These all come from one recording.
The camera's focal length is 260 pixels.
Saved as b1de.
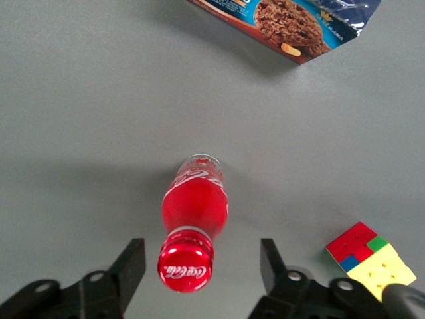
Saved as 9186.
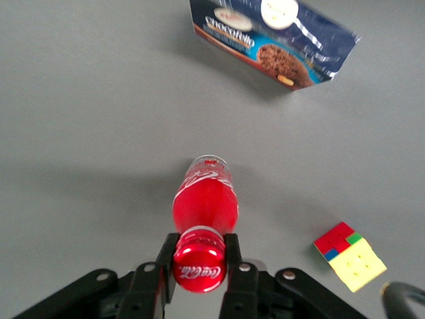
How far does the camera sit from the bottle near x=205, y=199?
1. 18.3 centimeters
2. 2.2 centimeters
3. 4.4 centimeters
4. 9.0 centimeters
1. 18.3 centimeters
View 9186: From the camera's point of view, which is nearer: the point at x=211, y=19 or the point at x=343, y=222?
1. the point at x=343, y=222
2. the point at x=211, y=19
2. the point at x=211, y=19
